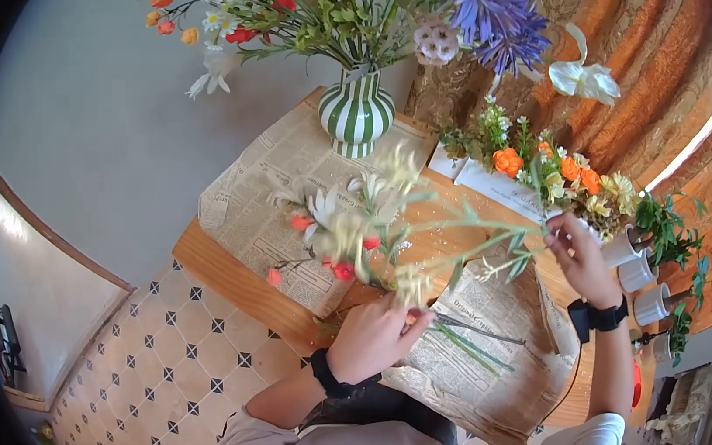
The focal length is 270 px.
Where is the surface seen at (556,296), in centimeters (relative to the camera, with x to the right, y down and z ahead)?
(45.4, 17.4, 46.9)

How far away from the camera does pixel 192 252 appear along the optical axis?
44.0 centimetres

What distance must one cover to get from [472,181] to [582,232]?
302 millimetres

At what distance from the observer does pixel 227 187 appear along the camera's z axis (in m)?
0.49

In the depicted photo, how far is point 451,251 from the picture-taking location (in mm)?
486

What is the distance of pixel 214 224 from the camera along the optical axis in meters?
0.47

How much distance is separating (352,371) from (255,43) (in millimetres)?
449

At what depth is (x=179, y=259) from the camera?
1.461 feet

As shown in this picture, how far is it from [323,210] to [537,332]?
476mm

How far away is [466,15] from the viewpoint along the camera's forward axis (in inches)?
4.69

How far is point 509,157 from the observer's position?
0.45 m

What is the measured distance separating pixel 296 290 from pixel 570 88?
1.571 feet

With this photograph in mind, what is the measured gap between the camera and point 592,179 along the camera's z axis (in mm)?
393

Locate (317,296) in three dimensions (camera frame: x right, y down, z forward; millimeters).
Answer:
(-63, 121, 424)

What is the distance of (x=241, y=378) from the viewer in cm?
98.8

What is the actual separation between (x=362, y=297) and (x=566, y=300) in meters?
0.48

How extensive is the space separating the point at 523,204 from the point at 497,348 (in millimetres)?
323

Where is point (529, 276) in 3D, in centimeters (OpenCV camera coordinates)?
(34.0, 10.8, 43.8)
